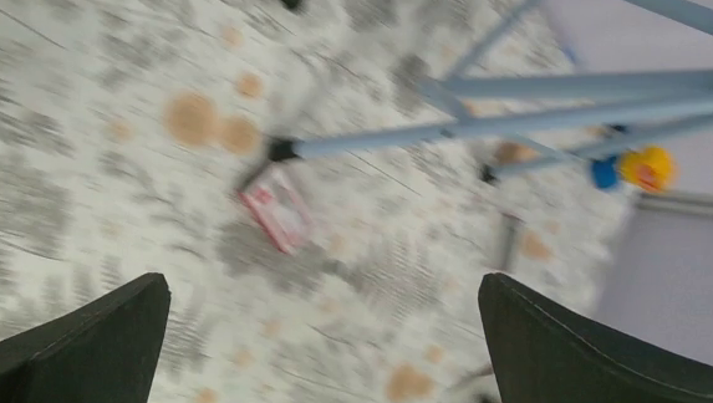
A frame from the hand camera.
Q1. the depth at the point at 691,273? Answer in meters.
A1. 0.863

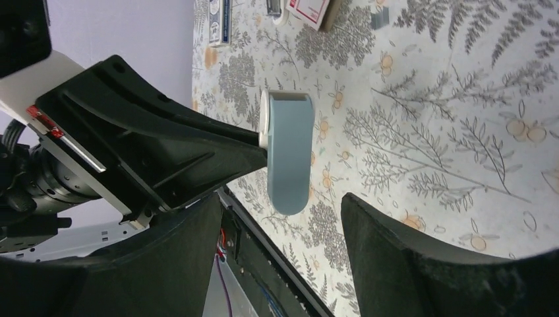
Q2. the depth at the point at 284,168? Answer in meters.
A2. 0.154

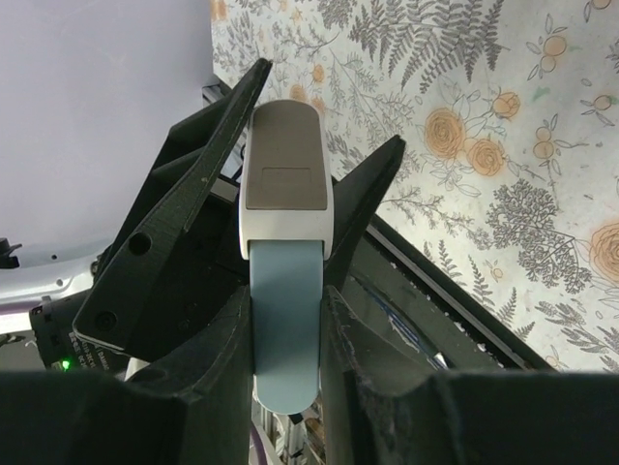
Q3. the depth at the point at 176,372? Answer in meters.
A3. 0.070

